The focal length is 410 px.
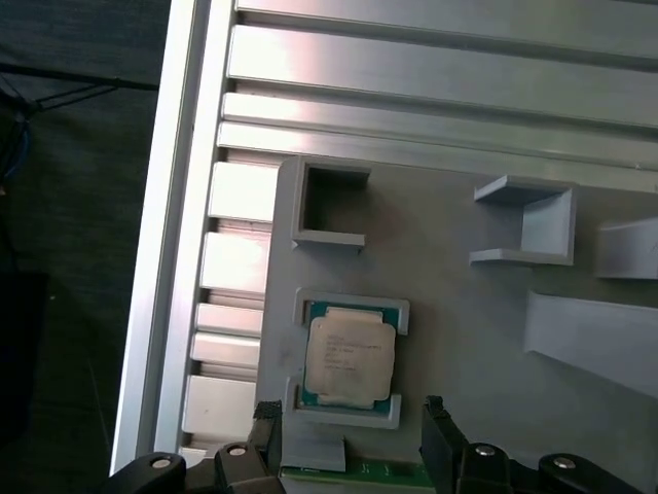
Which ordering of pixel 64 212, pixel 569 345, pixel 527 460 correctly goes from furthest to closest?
pixel 64 212, pixel 527 460, pixel 569 345

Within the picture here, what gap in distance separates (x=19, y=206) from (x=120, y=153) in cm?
30.8

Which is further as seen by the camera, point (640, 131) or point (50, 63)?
point (50, 63)

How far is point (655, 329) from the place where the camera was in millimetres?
136

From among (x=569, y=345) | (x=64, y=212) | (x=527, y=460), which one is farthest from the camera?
(x=64, y=212)

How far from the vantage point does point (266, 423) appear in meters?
0.127

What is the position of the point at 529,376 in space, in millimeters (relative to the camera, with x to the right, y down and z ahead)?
(109, 67, 218)

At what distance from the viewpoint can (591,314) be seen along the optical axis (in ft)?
0.556

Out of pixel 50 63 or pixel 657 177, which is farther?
pixel 50 63

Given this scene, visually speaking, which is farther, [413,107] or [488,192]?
[413,107]

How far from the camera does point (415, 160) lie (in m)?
0.230

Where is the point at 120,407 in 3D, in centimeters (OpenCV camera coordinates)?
(-11.5, 8.7, 22.5)

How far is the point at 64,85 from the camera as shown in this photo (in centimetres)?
101.9

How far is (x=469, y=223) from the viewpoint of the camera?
221mm

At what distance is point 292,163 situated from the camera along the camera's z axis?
0.223 metres

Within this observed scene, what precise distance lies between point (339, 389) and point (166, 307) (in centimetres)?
10.8

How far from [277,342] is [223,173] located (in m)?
0.098

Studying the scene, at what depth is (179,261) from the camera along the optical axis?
22.8 cm

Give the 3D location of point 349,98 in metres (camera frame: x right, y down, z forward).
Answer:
(0.013, -0.087, 0.232)

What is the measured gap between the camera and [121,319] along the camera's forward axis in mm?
1073

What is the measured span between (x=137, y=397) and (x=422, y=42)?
0.850 feet

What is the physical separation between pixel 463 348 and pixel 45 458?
4.129 feet

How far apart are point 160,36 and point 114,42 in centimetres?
13.1
